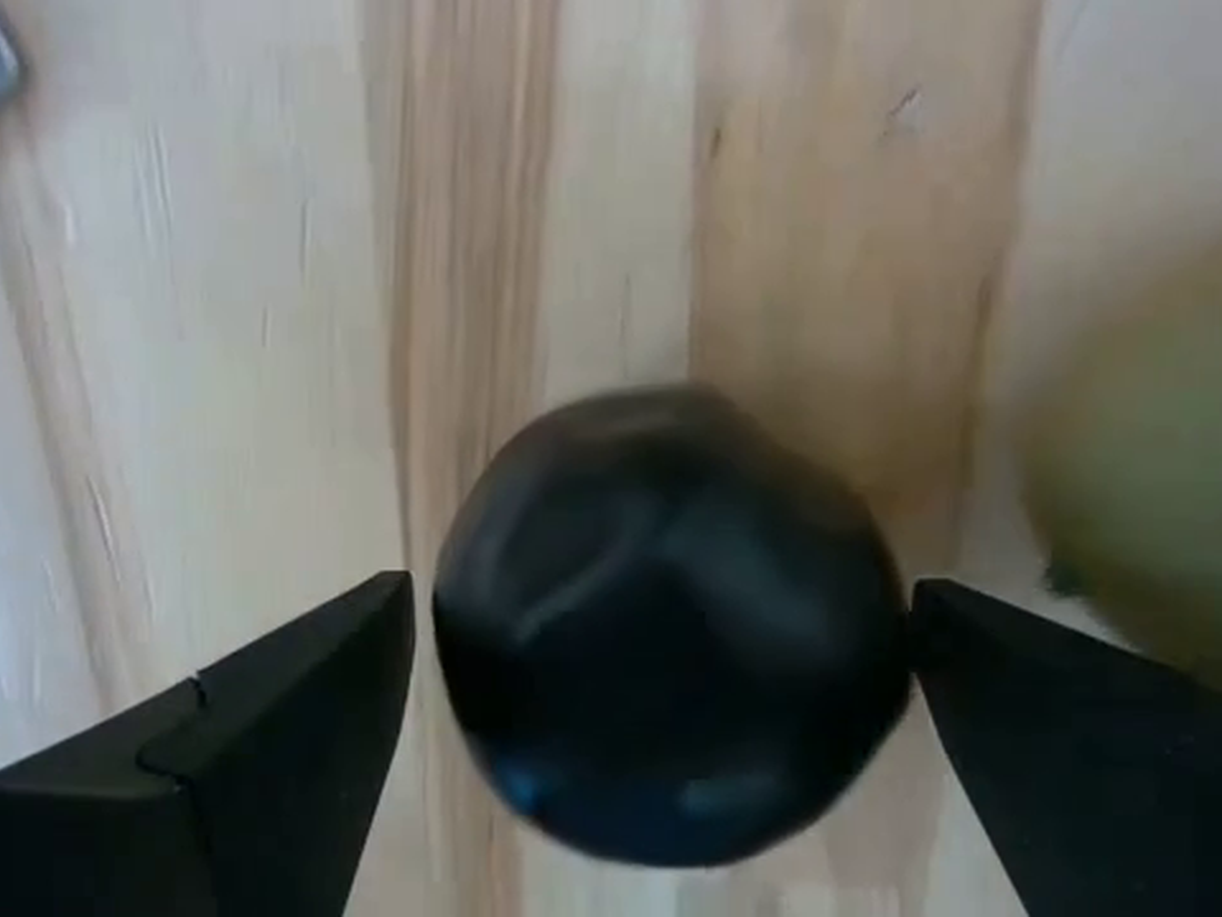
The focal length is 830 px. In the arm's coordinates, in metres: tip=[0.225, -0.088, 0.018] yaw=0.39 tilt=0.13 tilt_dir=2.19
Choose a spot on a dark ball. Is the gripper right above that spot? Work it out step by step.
Dark ball: at (670, 620)
Going straight down, the gripper lands at: (666, 610)
Gap right in the picture ≈ -0.002 m
Gap up in the picture ≈ 0.009 m
Picture right, in the arm's axes = (cos(yaw), sin(yaw)) = (cos(0.39), sin(0.39)) = (0.925, 0.380)
Picture up, in the arm's axes = (-sin(yaw), cos(yaw)) = (-0.380, 0.925)
Move = gap right × picture right + gap up × picture up = -0.002 × (0.925, 0.380) + 0.009 × (-0.380, 0.925) = (-0.005, 0.008) m
Target = tip + move = (0.225, -0.088) + (-0.005, 0.008) = (0.220, -0.080) m
Length of the move = √((-0.005)² + 0.008²) = 0.009 m
Lined up (within 0.02 m)? 0.009 < 0.02, so yes
